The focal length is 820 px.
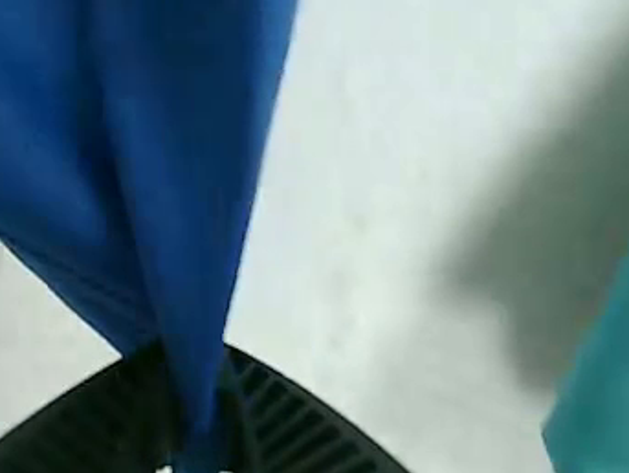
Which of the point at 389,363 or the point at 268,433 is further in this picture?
the point at 389,363

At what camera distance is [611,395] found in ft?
0.602

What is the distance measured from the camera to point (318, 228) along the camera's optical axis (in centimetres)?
22.6

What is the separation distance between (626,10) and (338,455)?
0.164m

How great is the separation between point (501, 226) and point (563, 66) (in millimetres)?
44

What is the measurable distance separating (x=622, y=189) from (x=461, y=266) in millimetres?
47

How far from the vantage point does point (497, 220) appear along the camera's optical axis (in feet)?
0.756

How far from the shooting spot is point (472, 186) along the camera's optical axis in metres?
0.228

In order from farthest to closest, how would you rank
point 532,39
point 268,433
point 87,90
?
1. point 532,39
2. point 87,90
3. point 268,433

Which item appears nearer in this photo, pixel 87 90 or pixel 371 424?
pixel 87 90

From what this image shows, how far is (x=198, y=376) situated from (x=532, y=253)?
131 millimetres

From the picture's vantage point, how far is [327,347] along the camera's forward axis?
0.767 feet

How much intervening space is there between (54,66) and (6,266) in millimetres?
87

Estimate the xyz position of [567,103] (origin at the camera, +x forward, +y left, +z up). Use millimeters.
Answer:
(225, -66, 35)

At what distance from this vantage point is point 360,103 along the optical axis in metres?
0.221

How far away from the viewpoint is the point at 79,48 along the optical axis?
0.506 ft

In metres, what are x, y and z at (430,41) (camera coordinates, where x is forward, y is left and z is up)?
(0.219, -0.030, 0.051)

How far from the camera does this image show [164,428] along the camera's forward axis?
0.121m

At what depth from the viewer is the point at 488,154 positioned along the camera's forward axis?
8.91 inches

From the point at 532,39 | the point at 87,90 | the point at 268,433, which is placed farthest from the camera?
the point at 532,39

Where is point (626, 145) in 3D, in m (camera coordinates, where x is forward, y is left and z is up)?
(0.229, -0.082, 0.024)

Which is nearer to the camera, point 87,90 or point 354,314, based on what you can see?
point 87,90

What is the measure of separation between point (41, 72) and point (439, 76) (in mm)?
109
